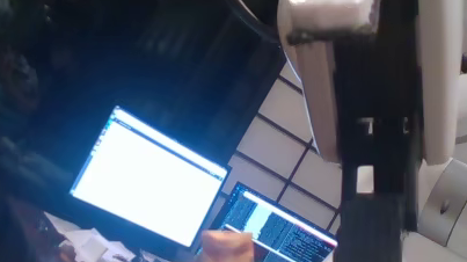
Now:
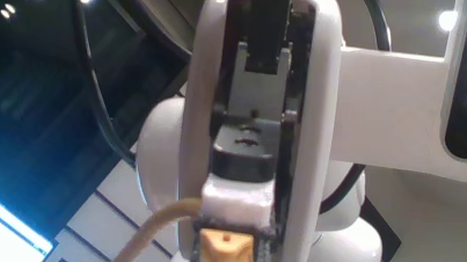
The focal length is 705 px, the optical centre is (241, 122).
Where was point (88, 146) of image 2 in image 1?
[244, 72]
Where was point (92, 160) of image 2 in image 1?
[250, 85]
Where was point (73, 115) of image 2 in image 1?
[225, 44]
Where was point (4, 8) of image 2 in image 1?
out of view
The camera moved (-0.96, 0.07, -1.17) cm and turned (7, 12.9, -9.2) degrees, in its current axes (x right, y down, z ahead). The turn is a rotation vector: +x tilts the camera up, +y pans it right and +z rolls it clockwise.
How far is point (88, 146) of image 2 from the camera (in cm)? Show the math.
In image 1: (244, 72)
Lens distortion: small
Without the rotation = (244, 72) rotated by (-7, -12.9, 9.2) degrees = (85, 146)
Disparity in x = 85 - 88 = -3 px, too small to triangulate
Depth ≈ 245.8 cm
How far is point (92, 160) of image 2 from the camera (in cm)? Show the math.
In image 1: (250, 85)
Lens distortion: small
Without the rotation = (250, 85) rotated by (-7, -12.9, 9.2) degrees = (88, 160)
Disparity in x = 88 - 92 = -4 px, too small to triangulate
Depth ≈ 243.0 cm
